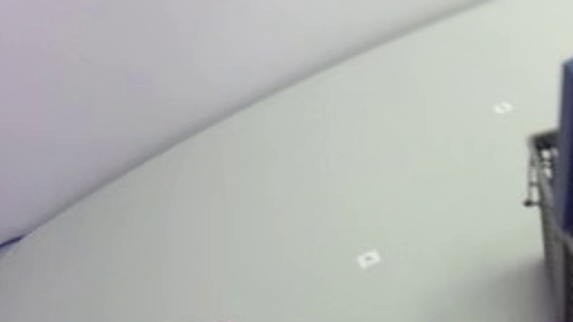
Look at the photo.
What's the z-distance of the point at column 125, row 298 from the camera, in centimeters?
It's roughly 52.2 centimeters from the lens.
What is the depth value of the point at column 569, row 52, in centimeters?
I'd say 54.6 centimeters.
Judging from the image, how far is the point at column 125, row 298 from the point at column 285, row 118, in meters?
They're about 0.309 meters apart.
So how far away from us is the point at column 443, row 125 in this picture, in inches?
It's 20.7 inches away.
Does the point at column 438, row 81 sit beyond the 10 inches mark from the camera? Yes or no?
yes
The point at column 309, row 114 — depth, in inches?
I'd say 25.8 inches.
